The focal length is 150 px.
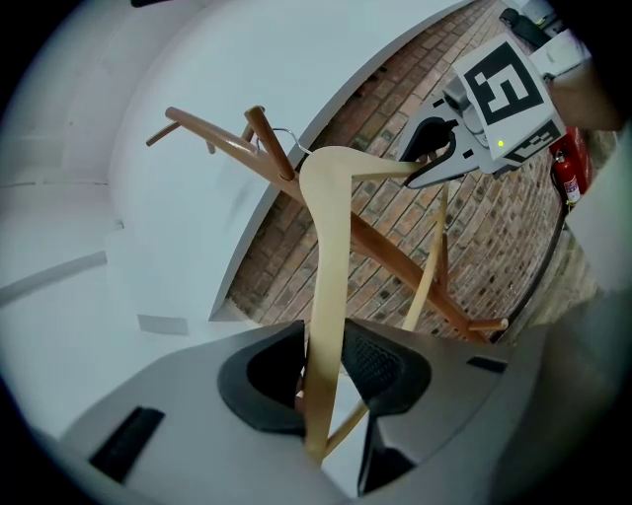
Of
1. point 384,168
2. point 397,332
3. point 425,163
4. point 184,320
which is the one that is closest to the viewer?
point 397,332

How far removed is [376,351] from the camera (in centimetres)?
7.1

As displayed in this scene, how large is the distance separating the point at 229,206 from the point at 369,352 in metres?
0.461

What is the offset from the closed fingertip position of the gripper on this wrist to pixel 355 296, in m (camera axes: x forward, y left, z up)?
(0.432, -0.139, -0.119)

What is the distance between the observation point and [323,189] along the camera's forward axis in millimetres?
122

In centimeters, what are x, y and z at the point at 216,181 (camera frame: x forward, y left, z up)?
(37.1, 29.8, 20.6)

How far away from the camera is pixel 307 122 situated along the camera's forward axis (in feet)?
0.990

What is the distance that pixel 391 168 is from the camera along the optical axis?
14.9cm

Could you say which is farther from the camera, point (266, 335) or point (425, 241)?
point (425, 241)

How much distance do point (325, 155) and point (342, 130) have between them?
16.44 inches

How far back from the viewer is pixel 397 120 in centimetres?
36.9

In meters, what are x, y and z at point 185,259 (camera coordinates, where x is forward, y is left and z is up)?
(0.464, 0.509, -0.034)

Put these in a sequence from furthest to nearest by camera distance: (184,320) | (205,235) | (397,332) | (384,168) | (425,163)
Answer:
(184,320), (205,235), (425,163), (384,168), (397,332)

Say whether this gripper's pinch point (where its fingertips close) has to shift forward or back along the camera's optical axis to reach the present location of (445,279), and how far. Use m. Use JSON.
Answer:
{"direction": "forward", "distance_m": 0.072}

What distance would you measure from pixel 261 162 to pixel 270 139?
0.055 meters

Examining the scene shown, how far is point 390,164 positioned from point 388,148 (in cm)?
37.3

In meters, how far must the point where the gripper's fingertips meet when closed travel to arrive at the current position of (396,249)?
0.132

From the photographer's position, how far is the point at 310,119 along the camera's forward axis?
29.9 cm

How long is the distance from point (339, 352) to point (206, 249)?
52.1 centimetres

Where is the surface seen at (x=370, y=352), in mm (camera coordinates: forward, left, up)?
(76, -32, -61)

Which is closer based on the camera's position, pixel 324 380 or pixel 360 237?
pixel 324 380

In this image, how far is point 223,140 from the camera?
17.8cm

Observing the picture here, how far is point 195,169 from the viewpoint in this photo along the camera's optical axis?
0.369 metres

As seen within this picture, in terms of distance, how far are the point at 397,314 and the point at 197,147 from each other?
3.103ft

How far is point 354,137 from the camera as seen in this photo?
0.412 meters

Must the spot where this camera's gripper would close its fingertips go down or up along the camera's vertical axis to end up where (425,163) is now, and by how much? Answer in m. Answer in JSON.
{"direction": "up", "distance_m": 0.184}

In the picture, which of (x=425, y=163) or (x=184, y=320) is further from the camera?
(x=184, y=320)
